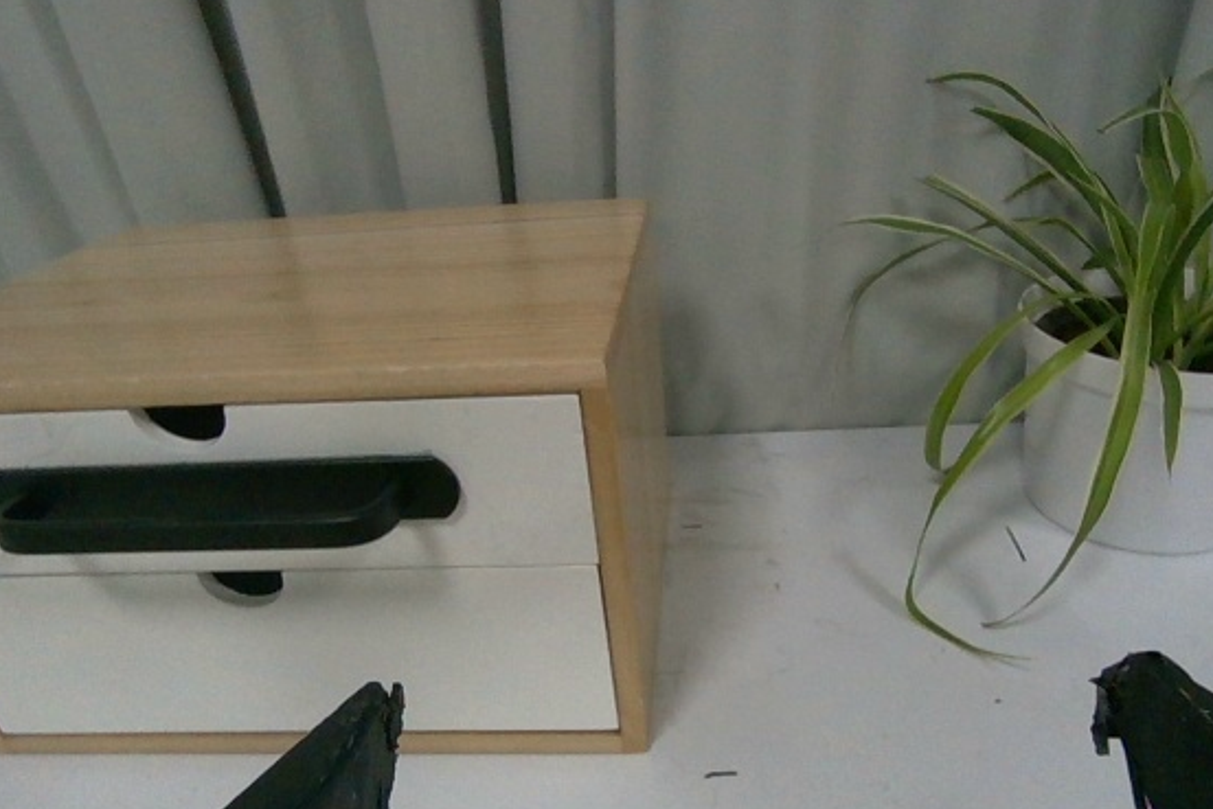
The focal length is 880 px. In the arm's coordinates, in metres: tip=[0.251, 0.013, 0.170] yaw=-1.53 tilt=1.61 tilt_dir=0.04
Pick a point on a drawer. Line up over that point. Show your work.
Drawer: at (514, 448)
Where the gripper would land: below the picture
Offset right in the picture: about -0.063 m
Offset up in the picture: about 0.224 m
Picture right, in the arm's axes = (cos(yaw), sin(yaw)) = (cos(-1.53), sin(-1.53)) = (0.041, -0.999)
Picture up, in the arm's axes = (-sin(yaw), cos(yaw)) = (0.999, 0.041)
Move = offset right * picture right + offset up * picture up = -0.063 * (0.041, -0.999) + 0.224 * (0.999, 0.041) = (0.221, 0.072) m
Goal = tip + move = (0.251, 0.013) + (0.221, 0.072) = (0.472, 0.085) m
Length of the move = sqrt(0.221^2 + 0.072^2) = 0.232 m
Lined up already (within 0.02 m)? 0.232 >= 0.02, so no
